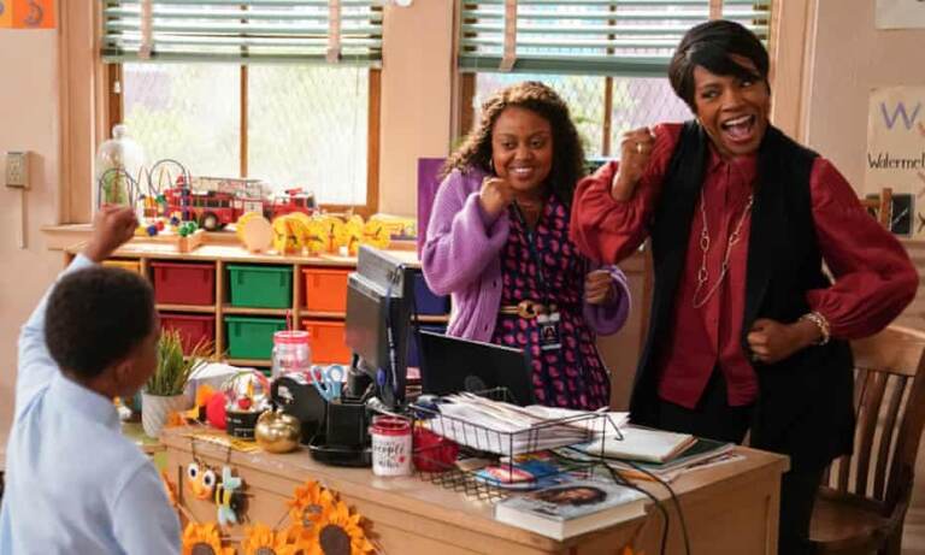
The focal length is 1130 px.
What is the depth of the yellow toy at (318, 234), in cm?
387.7
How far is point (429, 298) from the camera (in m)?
3.678
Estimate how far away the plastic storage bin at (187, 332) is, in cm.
383.0
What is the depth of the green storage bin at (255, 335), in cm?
379.7
